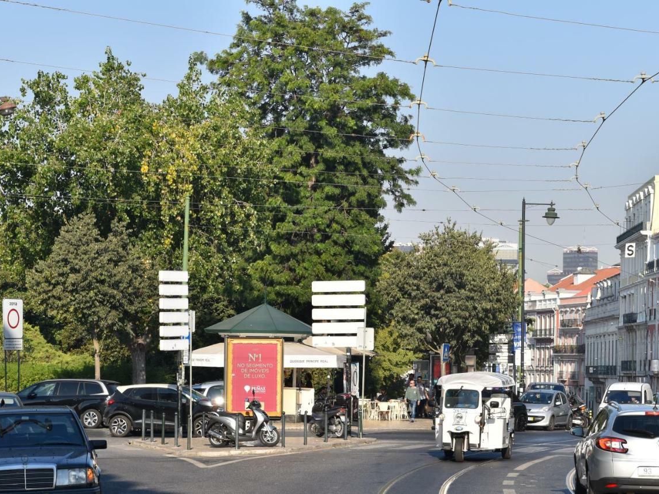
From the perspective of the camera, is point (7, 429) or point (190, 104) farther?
point (190, 104)

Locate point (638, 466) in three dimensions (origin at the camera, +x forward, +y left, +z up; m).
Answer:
(14.21, -3.98, -2.83)

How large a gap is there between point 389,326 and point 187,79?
20.4m

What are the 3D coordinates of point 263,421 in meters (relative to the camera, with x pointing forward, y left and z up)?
(27.60, 1.66, -4.38)

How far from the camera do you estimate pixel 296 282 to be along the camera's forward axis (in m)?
52.0

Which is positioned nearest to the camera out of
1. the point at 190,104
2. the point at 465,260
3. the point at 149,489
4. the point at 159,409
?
the point at 149,489

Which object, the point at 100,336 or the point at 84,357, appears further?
the point at 84,357

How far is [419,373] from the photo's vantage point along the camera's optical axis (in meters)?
53.4

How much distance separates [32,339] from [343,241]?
21.6m

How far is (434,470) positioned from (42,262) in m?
27.7

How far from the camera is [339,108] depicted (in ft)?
170

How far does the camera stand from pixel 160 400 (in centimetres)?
3359

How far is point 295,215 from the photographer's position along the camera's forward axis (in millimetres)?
50335

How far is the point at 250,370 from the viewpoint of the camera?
3289 cm

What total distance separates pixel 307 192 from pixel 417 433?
53.5 ft

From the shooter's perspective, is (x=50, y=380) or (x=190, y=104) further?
(x=190, y=104)

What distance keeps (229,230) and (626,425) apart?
112 ft

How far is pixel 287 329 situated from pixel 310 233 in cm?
1569

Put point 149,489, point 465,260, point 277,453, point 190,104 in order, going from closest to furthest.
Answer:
point 149,489 → point 277,453 → point 190,104 → point 465,260

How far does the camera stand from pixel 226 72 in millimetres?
54093

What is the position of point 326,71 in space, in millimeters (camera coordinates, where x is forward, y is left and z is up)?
(51781, 164, 8271)

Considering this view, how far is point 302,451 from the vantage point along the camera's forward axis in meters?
27.1

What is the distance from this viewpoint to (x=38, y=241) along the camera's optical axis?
1864 inches
